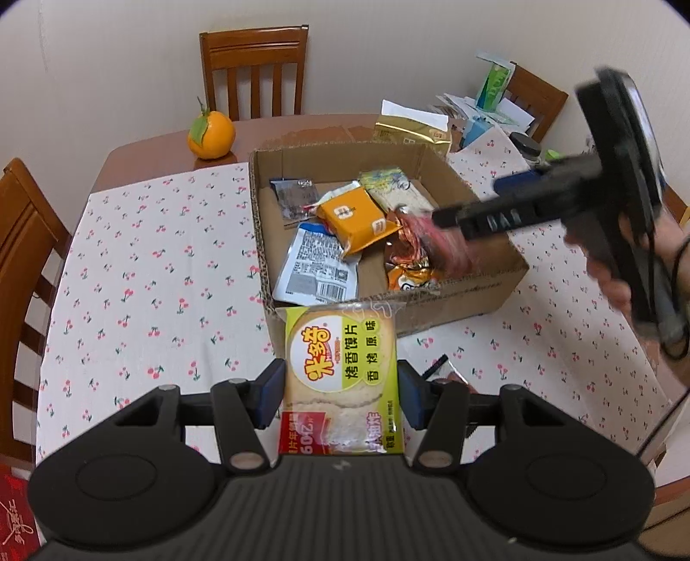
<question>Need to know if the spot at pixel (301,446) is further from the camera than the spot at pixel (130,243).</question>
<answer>Nope</answer>
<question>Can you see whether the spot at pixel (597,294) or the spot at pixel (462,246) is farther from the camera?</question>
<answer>The spot at pixel (597,294)</answer>
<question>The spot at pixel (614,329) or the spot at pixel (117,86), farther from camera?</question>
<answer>The spot at pixel (117,86)</answer>
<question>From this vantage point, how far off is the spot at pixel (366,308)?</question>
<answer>159 mm</answer>
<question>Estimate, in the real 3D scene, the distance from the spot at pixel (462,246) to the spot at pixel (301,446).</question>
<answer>266 mm</answer>
